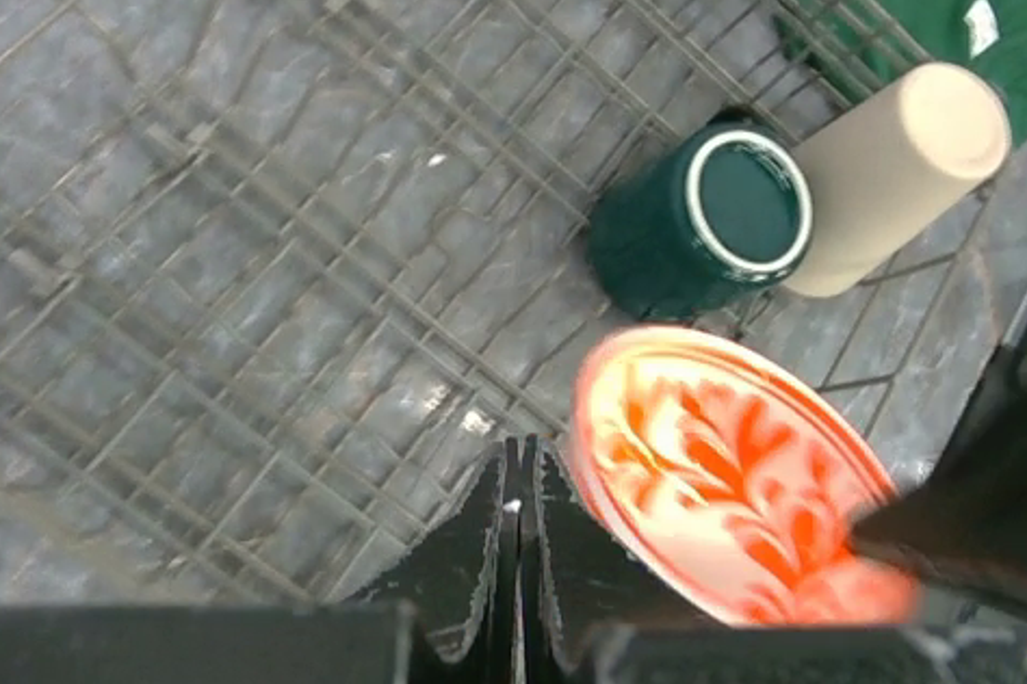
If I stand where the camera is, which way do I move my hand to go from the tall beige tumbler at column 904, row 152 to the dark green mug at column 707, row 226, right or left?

left

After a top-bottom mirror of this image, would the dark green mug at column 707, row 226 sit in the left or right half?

right

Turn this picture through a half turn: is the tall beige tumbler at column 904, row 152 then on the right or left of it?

left

